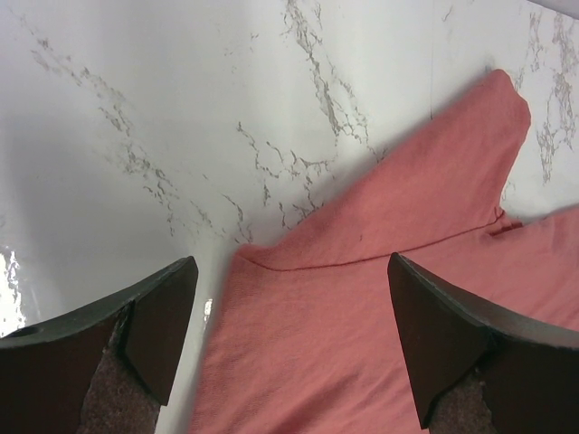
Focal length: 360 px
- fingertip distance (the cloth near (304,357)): 0.08 m
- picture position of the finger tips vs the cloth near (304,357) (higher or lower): higher
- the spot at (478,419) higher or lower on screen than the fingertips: lower
